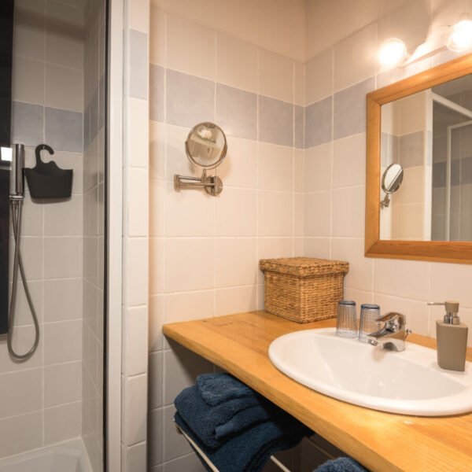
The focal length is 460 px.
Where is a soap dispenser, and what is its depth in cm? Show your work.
Location: (451, 338)
Edge pixels: (448, 301), (453, 370)
Apparent size = √((453 − 448)² + (370 − 301)²) = 69 px
True size ≈ 18.4 cm
Depth = focal length × true size / apparent size = 460 × 18.4 / 69 = 122.7 cm
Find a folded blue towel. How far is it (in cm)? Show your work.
Location: (221, 415)
Edge pixels: (180, 415), (278, 410)
Apparent size = √((278 − 180)² + (415 − 410)²) = 98 px
True size ≈ 26.8 cm
Depth = focal length × true size / apparent size = 460 × 26.8 / 98 = 125.8 cm
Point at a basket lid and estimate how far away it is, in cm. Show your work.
Location: (304, 266)
Edge pixels: (259, 264), (348, 267)
Apparent size = √((348 − 259)² + (267 − 264)²) = 89 px
True size ≈ 33.8 cm
Depth = focal length × true size / apparent size = 460 × 33.8 / 89 = 174.7 cm
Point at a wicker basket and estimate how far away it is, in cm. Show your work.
Location: (303, 287)
Edge pixels: (265, 287), (342, 288)
Apparent size = √((342 − 265)² + (288 − 287)²) = 77 px
True size ≈ 29.0 cm
Depth = focal length × true size / apparent size = 460 × 29.0 / 77 = 173.2 cm
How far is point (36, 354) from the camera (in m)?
1.928
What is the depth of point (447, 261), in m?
1.454
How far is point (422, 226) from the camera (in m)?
1.522
